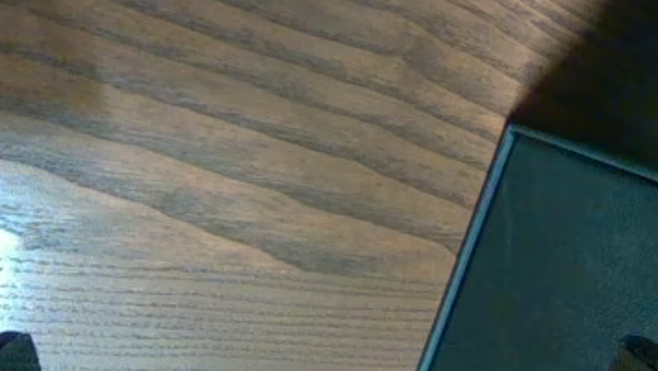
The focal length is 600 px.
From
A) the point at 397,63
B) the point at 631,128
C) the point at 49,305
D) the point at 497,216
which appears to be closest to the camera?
the point at 49,305

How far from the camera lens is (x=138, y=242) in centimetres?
16.2

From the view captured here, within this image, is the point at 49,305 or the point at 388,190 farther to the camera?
the point at 388,190

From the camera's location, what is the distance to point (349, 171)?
18.4 cm

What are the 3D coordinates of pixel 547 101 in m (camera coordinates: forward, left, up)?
(0.210, -0.077, 0.030)

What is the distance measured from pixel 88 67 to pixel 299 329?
104 mm

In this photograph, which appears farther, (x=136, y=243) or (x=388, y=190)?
(x=388, y=190)

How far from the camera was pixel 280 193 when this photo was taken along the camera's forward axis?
6.94 inches

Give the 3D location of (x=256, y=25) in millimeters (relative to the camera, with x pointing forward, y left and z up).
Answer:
(155, 19, 42)

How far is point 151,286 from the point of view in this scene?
0.168m

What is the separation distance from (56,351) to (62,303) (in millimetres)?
15

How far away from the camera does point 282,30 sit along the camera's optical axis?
0.521ft

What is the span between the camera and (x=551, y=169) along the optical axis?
0.602 ft

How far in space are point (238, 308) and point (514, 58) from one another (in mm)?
119

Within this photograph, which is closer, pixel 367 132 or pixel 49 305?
pixel 49 305

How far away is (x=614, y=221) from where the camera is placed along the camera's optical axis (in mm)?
162

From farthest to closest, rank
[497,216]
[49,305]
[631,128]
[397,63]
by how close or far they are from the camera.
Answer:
[631,128], [497,216], [397,63], [49,305]

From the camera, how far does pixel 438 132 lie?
194mm

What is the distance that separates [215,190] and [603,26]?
147mm

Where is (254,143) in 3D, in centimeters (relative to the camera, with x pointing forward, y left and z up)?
(16.7, 2.1, 1.2)

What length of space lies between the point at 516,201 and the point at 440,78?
4.7cm

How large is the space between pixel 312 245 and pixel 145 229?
5.2 centimetres

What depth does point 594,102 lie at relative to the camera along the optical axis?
8.71 inches
